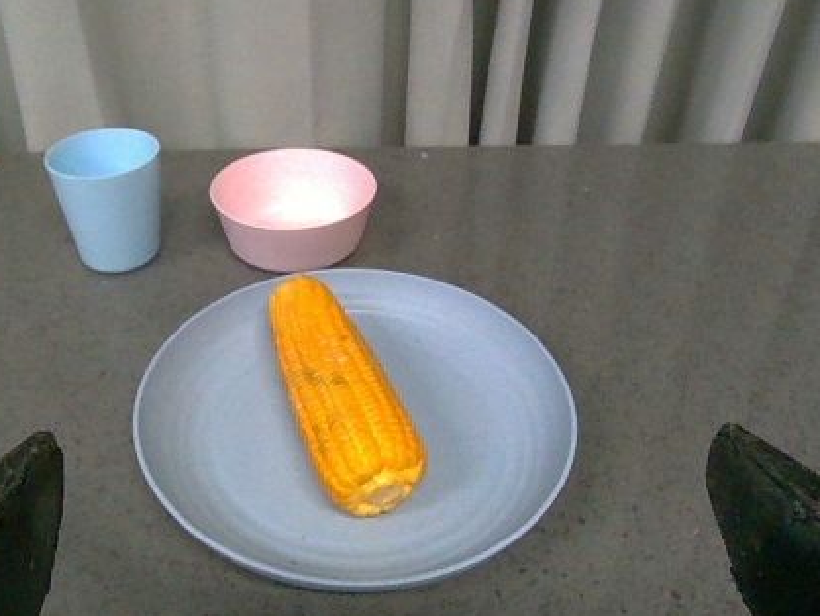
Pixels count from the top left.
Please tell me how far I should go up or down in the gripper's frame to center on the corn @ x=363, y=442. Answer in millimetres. 173 mm down.
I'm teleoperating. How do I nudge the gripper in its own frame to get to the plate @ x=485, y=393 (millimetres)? 84 mm to the right; 205 mm down; 267 mm forward.
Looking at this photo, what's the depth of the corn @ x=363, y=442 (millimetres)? 353 mm.
